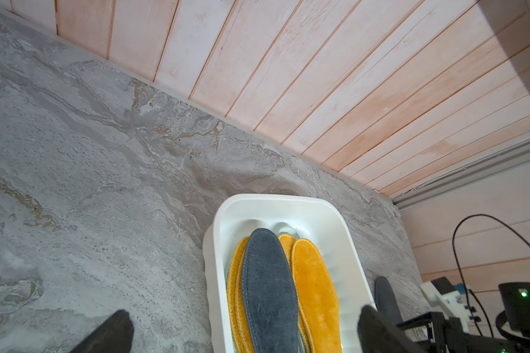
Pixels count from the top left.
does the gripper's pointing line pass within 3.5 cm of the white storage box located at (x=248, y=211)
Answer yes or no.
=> No.
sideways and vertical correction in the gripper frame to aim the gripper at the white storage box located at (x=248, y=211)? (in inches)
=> 0.1 in to the right, then 3.2 in down.
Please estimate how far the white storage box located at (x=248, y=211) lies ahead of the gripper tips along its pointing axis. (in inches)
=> About 8.2 in.
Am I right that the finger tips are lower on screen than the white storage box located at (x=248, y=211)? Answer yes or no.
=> Yes.
